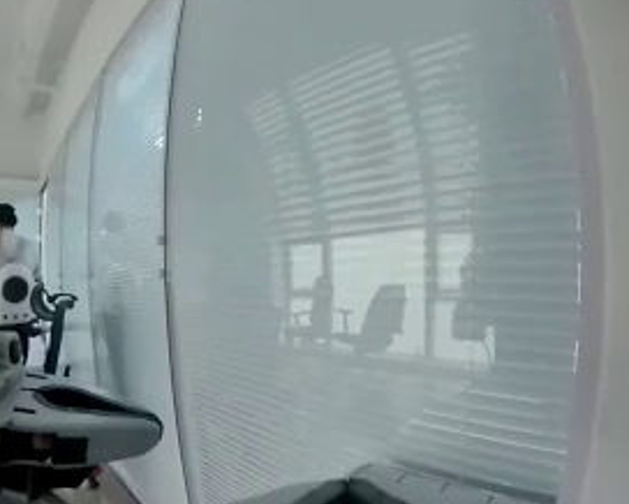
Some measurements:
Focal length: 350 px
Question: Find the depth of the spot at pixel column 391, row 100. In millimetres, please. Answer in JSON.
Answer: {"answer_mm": 562}

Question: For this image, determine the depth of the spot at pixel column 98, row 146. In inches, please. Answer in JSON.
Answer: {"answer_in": 70.7}

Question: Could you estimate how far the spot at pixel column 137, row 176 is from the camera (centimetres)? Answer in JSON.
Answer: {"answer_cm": 130.2}

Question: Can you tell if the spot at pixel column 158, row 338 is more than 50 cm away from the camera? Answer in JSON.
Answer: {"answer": true}

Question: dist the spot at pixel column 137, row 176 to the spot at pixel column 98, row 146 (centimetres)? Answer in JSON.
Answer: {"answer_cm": 77.2}

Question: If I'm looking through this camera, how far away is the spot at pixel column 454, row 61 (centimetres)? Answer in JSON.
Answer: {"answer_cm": 48.9}

